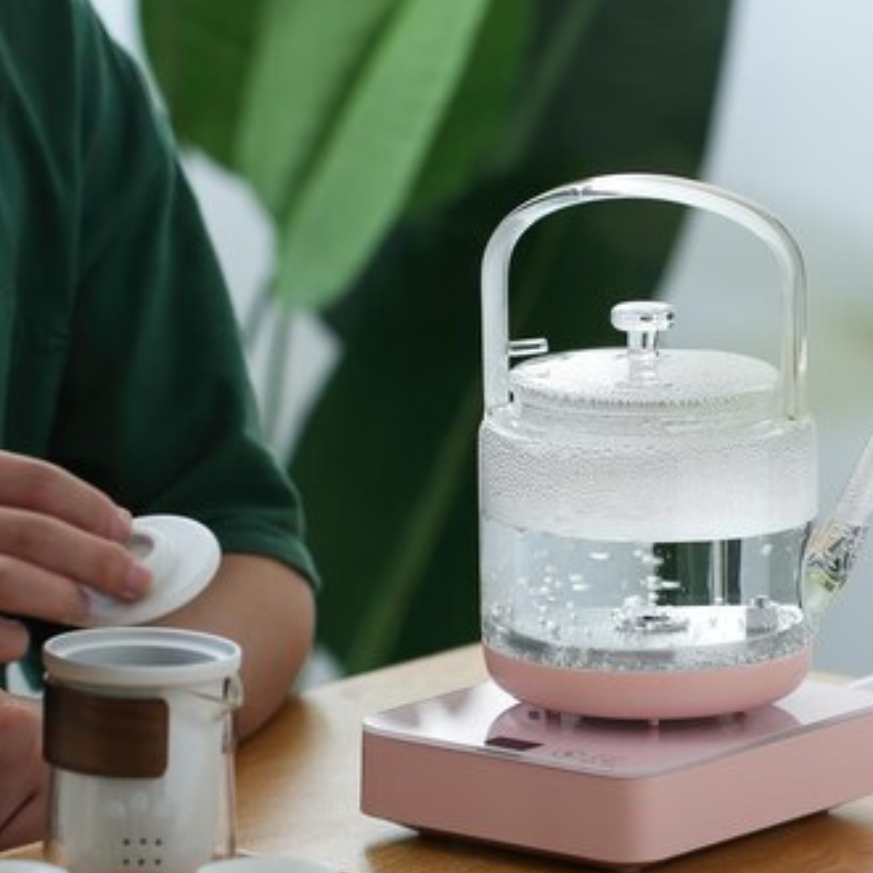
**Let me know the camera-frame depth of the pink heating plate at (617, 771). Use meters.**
1.689 meters

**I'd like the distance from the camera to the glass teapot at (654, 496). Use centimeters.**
175.8 centimeters

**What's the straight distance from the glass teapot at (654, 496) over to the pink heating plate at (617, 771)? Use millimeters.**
130 millimeters

